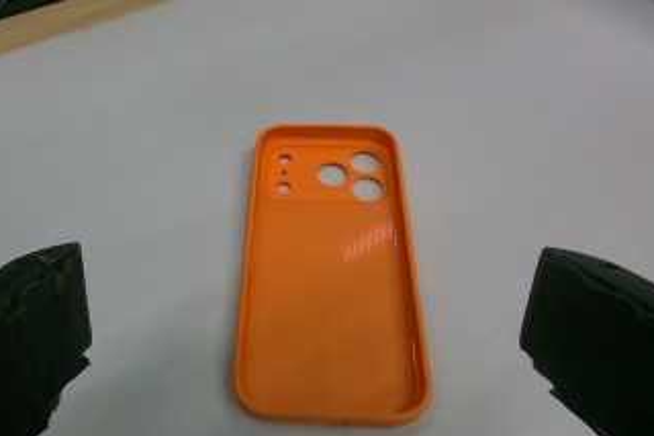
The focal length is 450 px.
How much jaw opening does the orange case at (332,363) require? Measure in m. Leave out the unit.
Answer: 0.076
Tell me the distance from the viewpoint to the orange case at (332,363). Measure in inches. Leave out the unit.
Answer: 7.1
